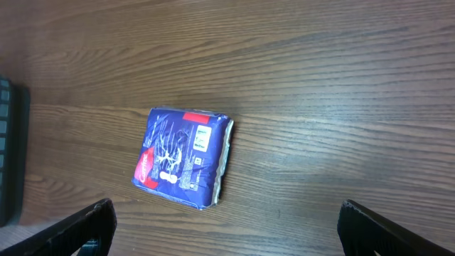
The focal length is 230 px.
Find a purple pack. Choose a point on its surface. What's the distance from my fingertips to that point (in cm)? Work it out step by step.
Where the fingertips would meet: at (224, 211), depth ≈ 9.5 cm
Purple pack: at (179, 173), depth ≈ 30.5 cm
Ahead = object depth − fingertip depth = 30.5 − 9.5 = 21.0 cm
Right of the fingertips ≈ -6.0 cm
Down from the fingertips ≈ 2.6 cm
Distance = √(ahead² + right² + down²) = √(21.0² + (-6.0)² + 2.6²) = 22.0 cm
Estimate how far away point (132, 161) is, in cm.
41.7
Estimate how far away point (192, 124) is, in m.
0.311
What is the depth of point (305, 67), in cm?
32.2
